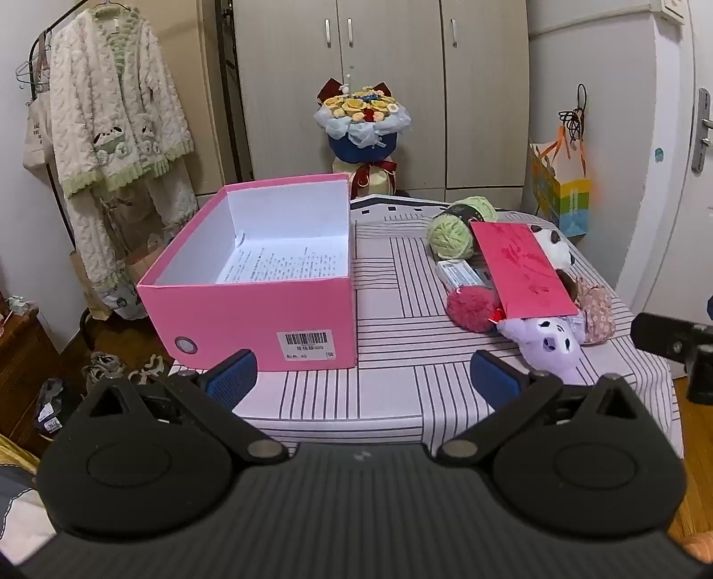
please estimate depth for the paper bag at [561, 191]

About 75.3 cm.

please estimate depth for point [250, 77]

About 94.9 cm.

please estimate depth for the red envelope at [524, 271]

About 35.3 cm.

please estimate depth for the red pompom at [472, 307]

About 33.2 cm.

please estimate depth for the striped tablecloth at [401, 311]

About 39.3 cm.

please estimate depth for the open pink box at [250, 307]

About 27.1 cm.

